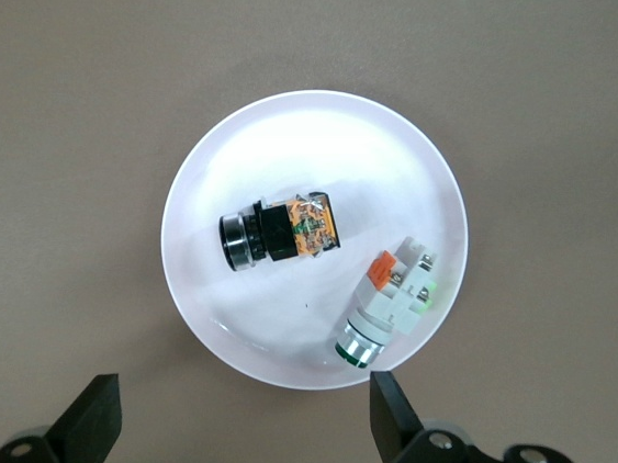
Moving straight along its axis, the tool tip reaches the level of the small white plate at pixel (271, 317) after 11.6cm.
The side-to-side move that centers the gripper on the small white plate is 1.1cm right.
